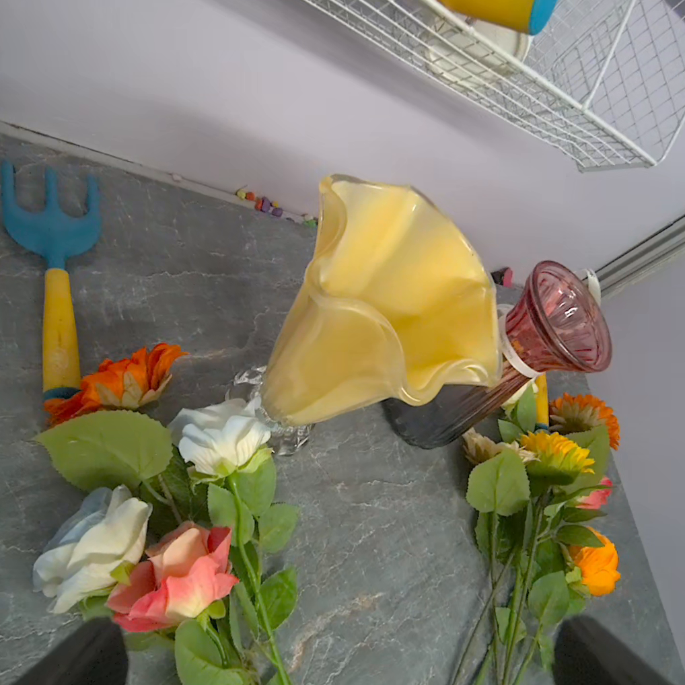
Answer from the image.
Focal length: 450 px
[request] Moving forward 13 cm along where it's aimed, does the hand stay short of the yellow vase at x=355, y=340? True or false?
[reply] true
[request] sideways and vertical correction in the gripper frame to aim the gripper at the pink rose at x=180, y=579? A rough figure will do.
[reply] left by 10 cm / down by 15 cm
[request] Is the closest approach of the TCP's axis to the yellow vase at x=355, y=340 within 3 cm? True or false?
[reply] true
